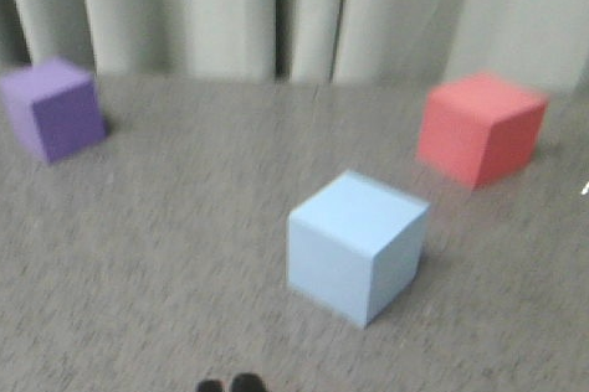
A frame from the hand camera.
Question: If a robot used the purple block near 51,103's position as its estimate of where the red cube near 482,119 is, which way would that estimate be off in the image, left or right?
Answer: left

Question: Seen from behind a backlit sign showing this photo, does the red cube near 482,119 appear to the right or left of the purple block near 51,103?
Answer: left

